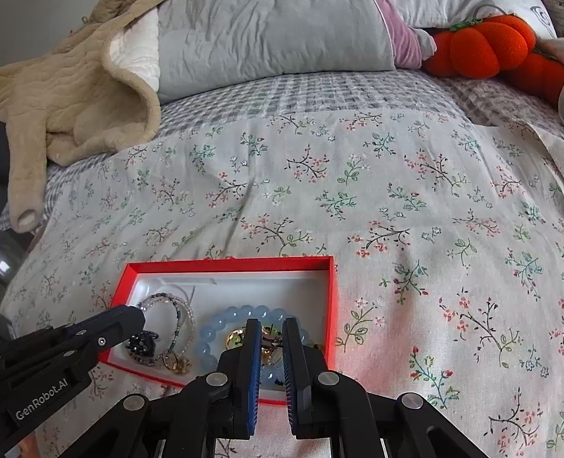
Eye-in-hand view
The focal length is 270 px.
What depth would a depth sensor at the camera report for the spot at pixel (142,211), in metres?
0.384
The flowered sheet near (359,195) and the red box near (331,300): which one is nearer to the camera?
red box
How far is the grey checked blanket near (306,89) to the grey pillow near (271,23), in metres?
0.194
The grey pillow near (271,23) — depth, in metres?
0.472
What's the distance between the flowered sheet near (359,195) and the small earring near (270,341), in metres?
0.204
The small earring near (270,341) and the beige quilted blanket near (68,93): which one is nearer to the camera?
small earring
What is the depth value of the grey checked blanket near (306,89), in metres?
0.480
